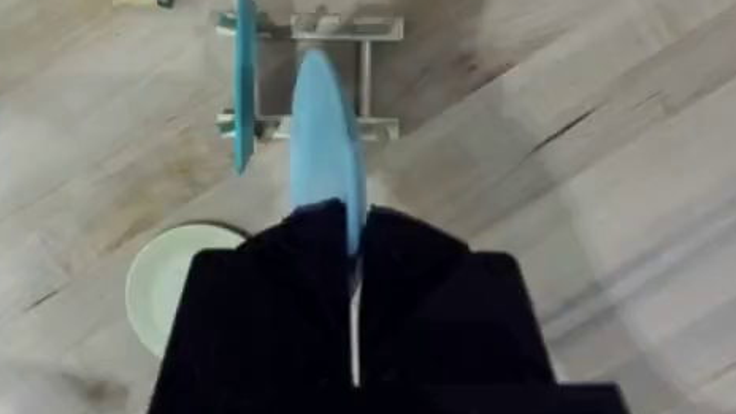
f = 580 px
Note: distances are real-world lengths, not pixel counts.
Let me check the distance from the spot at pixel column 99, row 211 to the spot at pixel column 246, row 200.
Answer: Approximately 11.0 centimeters.
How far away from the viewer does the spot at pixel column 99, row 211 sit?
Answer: Approximately 42.4 centimeters.
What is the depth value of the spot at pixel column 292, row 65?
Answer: Approximately 40.2 centimeters.
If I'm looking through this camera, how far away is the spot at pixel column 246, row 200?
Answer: Approximately 42.4 centimeters.
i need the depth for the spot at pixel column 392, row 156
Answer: Approximately 41.9 centimeters.
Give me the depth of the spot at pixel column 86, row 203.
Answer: Approximately 42.3 centimeters.
